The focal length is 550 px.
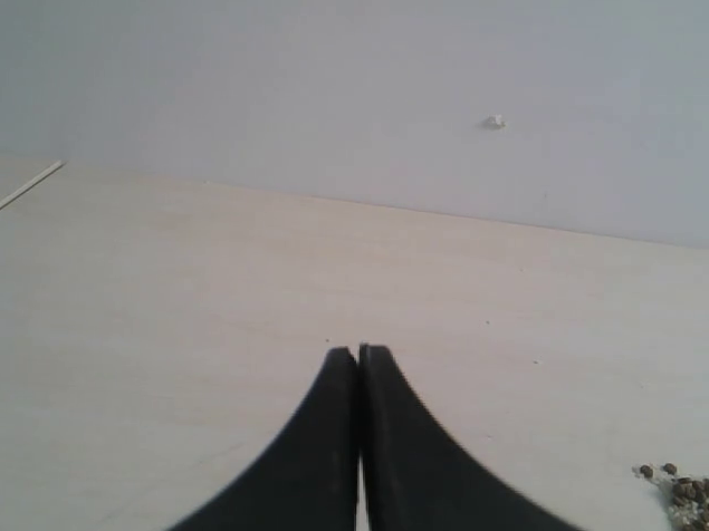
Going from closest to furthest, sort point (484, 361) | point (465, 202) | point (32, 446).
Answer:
1. point (32, 446)
2. point (484, 361)
3. point (465, 202)

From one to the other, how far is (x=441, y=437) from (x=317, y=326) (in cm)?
39.4

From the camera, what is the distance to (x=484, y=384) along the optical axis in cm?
43.9

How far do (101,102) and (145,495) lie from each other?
0.482m

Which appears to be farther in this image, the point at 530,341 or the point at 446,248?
the point at 446,248

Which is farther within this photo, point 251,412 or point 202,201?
point 202,201

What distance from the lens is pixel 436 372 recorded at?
443 millimetres

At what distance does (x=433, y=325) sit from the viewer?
498 millimetres

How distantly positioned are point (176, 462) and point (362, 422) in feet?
0.919

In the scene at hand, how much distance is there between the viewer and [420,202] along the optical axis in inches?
27.81

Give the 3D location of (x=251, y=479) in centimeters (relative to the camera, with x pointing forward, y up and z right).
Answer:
(7.2, -2.7, -1.3)

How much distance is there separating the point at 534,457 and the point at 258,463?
350mm

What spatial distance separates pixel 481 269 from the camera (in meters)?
0.600

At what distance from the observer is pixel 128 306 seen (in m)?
0.460

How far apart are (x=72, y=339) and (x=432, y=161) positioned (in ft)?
1.447

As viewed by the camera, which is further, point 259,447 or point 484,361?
point 484,361

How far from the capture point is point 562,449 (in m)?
0.393

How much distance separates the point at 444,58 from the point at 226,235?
0.309m

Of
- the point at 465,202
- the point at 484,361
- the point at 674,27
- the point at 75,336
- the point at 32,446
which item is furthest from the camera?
the point at 465,202

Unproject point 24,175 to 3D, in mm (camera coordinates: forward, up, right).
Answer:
(637, 104, -382)

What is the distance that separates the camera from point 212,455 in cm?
34.7

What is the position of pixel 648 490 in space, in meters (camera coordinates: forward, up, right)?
(0.371, -0.147, 0.192)

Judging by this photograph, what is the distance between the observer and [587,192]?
0.696 meters
